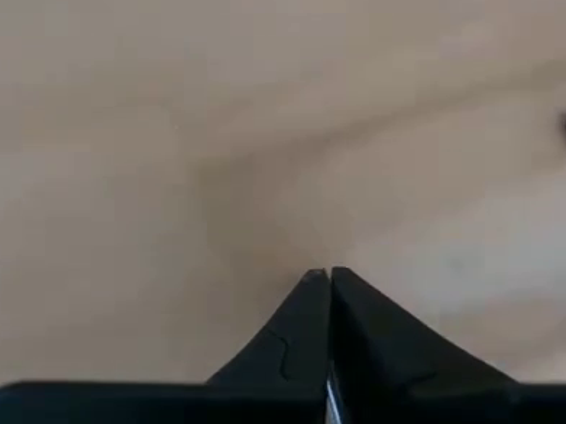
What's the depth of the surface at (442,28) in this frame? [m]
0.129 m
Distance of the surface at (471,143) from the lens? [m]
0.128 m
What's the depth to the surface at (432,116)? [m]
0.126 m
Quick one: depth of the surface at (494,71)? [m]
0.131 m
Find the depth of the surface at (332,240). [m]
0.119 m
Depth estimate for the surface at (65,319), please. [m]
0.107 m
i need the depth for the surface at (18,240)
[m]
0.106 m
